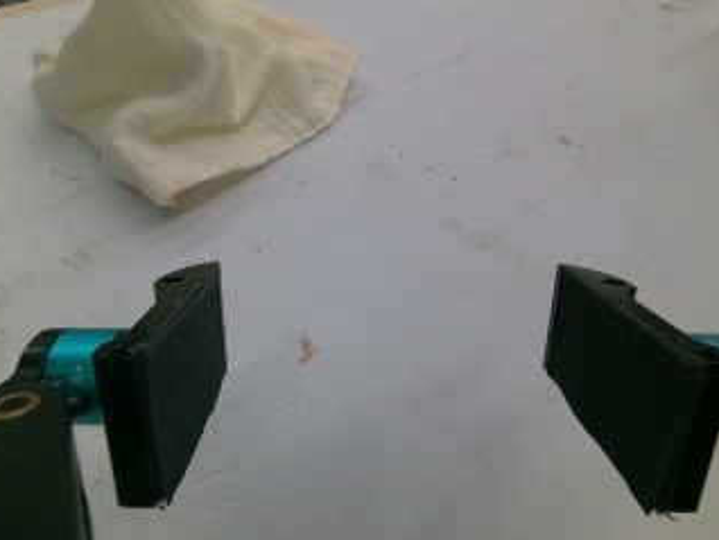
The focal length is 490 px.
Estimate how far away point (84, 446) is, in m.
0.154
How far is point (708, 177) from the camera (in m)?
0.254
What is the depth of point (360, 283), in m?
0.202
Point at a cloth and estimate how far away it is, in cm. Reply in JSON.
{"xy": [200, 96], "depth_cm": 22.1}
